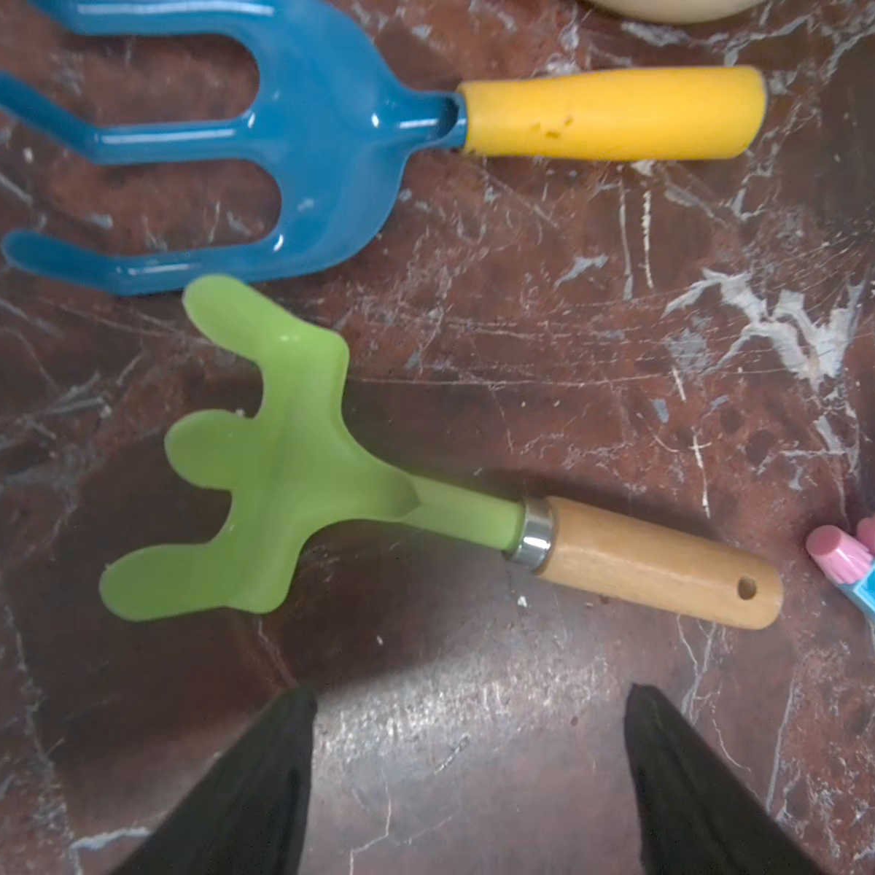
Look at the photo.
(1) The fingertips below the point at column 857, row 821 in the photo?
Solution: no
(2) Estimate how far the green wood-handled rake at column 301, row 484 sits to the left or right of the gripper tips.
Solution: left: 43mm
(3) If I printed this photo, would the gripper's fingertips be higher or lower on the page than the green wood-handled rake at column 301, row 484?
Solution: lower
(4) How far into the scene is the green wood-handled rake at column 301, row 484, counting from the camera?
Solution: 127mm
